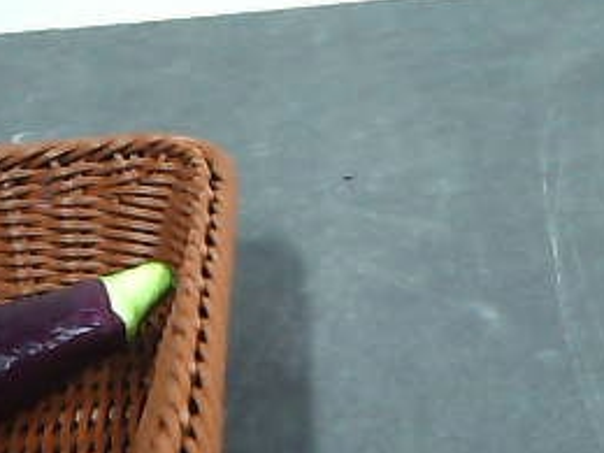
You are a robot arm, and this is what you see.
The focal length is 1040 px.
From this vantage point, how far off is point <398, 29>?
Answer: 684 millimeters
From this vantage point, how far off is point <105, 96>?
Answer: 619 millimeters
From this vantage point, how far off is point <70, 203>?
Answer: 376 millimeters
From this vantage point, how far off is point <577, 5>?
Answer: 692 millimeters
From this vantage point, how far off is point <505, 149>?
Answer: 505 millimeters
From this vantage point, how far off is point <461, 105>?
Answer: 558 millimeters
